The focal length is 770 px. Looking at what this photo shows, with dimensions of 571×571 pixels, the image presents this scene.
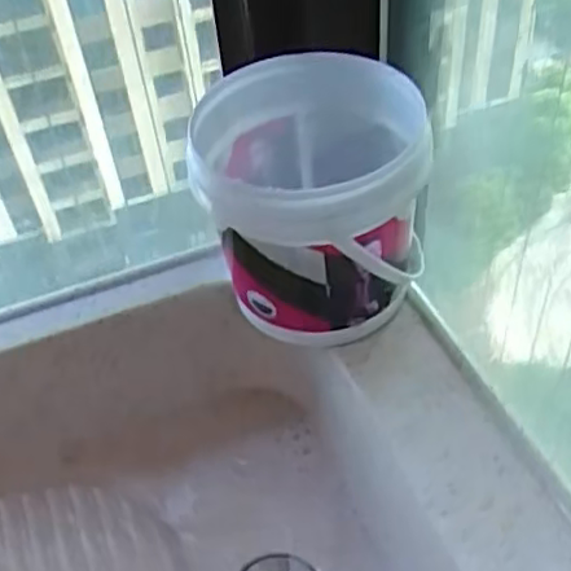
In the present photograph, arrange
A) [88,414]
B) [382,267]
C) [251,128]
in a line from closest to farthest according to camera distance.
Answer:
[382,267]
[251,128]
[88,414]

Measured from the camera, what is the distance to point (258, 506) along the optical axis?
57.4 centimetres

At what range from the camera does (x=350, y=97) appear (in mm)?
523

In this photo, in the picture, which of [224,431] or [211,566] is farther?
[224,431]

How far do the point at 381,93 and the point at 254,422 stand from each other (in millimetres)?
279

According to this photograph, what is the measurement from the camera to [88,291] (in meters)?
0.577

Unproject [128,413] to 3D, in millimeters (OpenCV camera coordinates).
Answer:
(-125, 103, 618)

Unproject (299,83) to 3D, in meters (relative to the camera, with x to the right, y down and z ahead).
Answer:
(0.010, -0.135, 0.518)

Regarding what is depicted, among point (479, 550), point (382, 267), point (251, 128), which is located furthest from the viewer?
point (251, 128)

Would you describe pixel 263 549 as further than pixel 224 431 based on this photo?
No

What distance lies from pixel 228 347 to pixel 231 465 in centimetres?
9.4

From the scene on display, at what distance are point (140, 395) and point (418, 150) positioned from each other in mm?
308

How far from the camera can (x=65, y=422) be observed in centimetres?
59.5

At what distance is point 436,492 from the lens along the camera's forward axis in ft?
1.450

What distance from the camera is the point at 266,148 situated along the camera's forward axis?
0.556 meters

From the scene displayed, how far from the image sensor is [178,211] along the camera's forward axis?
618 millimetres

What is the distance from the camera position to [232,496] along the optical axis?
582 millimetres

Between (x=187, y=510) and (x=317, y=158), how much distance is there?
0.277m

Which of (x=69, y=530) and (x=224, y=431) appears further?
(x=224, y=431)

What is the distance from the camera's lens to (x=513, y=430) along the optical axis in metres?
0.467

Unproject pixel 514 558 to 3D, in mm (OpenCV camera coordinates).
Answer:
(124, 148, 413)

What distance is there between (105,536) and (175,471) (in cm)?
7.6

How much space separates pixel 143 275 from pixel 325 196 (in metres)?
0.209
